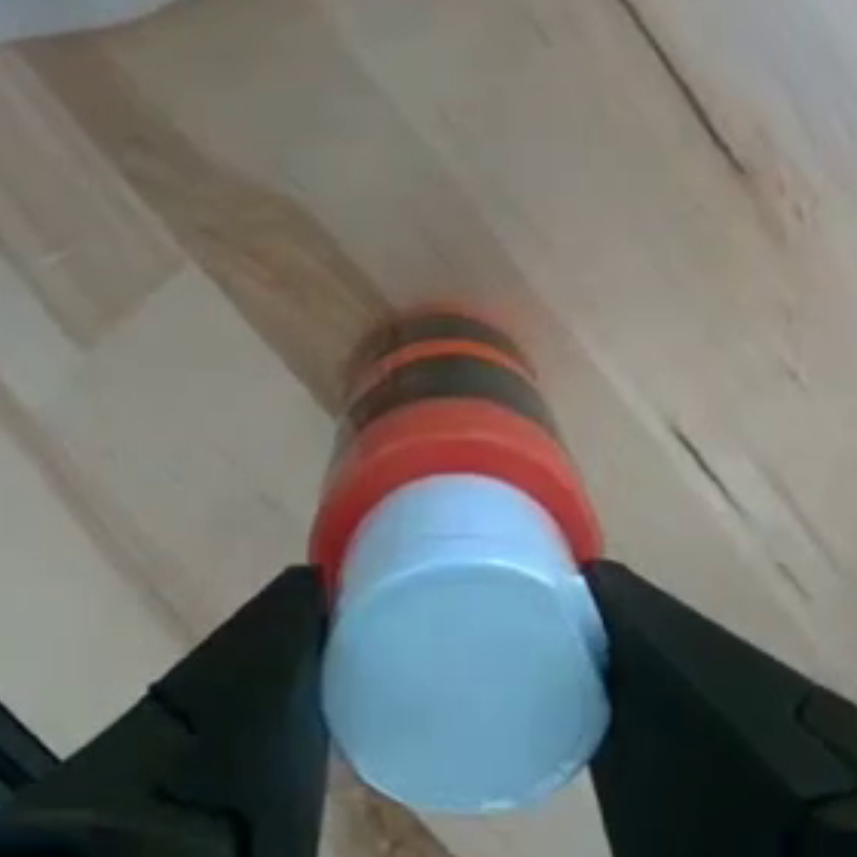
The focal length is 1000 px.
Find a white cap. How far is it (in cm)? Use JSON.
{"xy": [466, 638], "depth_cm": 8.7}
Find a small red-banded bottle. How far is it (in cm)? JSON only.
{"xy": [454, 543], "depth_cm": 8.8}
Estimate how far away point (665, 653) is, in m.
0.08
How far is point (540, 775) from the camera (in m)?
0.09
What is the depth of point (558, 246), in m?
0.17
